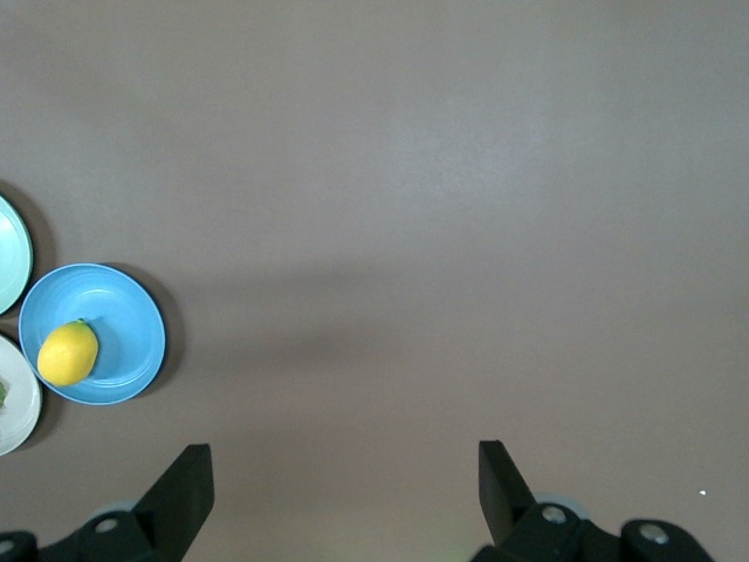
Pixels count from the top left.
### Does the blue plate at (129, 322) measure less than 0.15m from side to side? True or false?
false

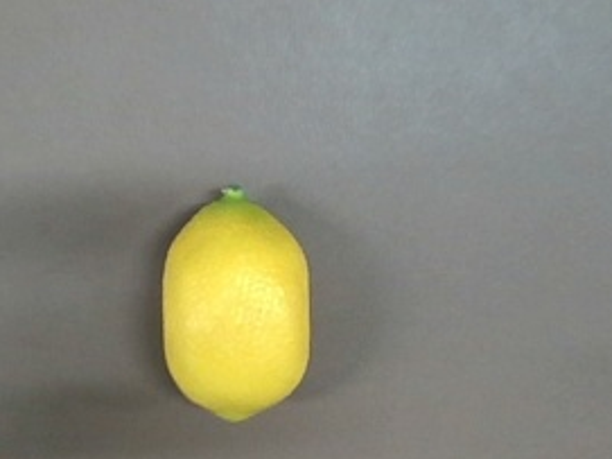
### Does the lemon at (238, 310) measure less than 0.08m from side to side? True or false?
true

